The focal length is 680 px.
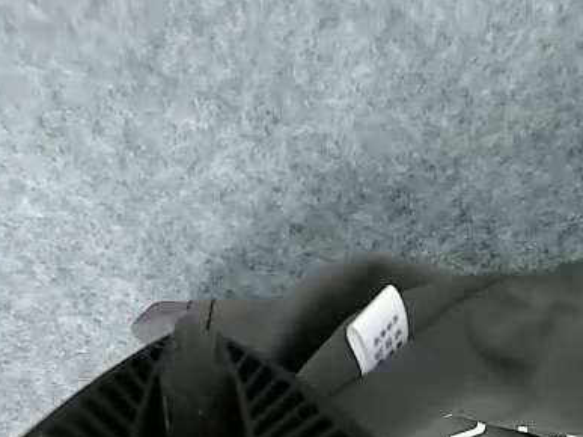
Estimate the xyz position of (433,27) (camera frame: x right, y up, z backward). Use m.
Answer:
(0.042, 0.057, -0.213)

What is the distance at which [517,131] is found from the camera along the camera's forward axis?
0.225 m

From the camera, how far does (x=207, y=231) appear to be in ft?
0.757

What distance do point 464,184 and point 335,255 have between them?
48 millimetres

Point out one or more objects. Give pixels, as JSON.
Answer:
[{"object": "small white label", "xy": [378, 332]}, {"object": "shirt", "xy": [549, 341]}]

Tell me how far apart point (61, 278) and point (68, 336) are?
0.023 meters

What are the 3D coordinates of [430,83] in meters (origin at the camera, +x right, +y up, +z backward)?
(0.042, 0.042, -0.218)

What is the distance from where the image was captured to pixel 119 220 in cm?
22.8

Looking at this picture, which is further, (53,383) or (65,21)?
(53,383)

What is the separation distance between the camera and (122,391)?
0.356 ft

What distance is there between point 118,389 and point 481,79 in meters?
0.157

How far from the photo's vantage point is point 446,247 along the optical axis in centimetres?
23.8

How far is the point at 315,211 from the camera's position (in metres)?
0.230

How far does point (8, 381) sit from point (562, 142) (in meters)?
0.210

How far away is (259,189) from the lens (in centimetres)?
22.7

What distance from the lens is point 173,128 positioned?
0.218 m
